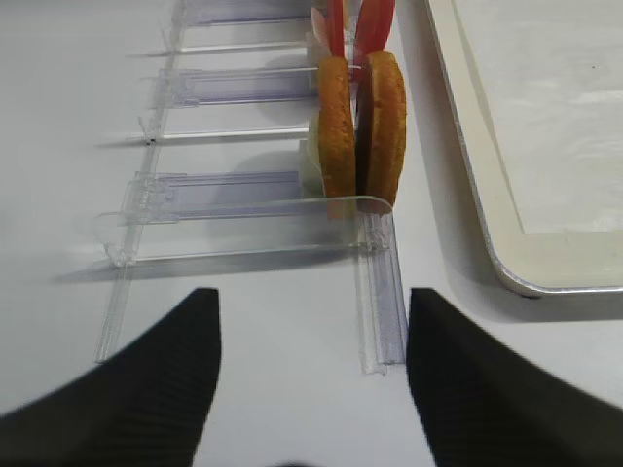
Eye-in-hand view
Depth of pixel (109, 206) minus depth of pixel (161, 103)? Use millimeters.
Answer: -57 mm
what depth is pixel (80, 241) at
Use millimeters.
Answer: 331 mm
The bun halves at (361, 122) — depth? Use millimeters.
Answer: 282 mm
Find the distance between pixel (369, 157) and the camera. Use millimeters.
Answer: 260 mm
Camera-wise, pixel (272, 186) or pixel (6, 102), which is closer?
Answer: pixel (272, 186)
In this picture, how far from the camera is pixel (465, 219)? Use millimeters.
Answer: 325 mm
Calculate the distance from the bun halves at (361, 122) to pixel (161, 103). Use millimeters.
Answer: 203 mm
